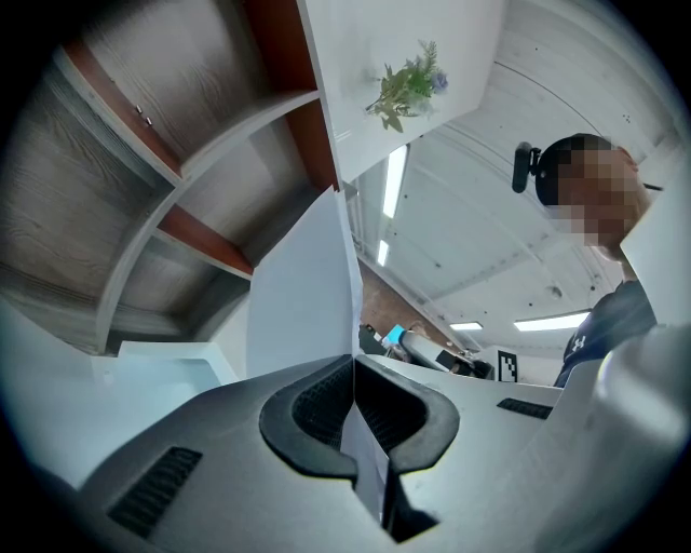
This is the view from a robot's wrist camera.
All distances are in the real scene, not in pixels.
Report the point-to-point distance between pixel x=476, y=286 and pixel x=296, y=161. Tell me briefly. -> About 128.6 inches, straight-line.
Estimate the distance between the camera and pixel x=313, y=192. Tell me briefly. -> Somewhere near 16.1 inches.
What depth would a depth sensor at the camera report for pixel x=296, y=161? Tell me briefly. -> 13.1 inches, roughly.
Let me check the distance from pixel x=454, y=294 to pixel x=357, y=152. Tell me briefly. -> Close to 145.6 inches.
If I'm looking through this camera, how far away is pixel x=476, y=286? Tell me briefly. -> Maybe 98.6 inches.
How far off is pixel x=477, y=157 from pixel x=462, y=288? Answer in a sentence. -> I'd say 96.5 inches.
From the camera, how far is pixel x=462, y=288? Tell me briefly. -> Around 113.3 inches.
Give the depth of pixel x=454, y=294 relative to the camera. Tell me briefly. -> Estimated at 128.1 inches.
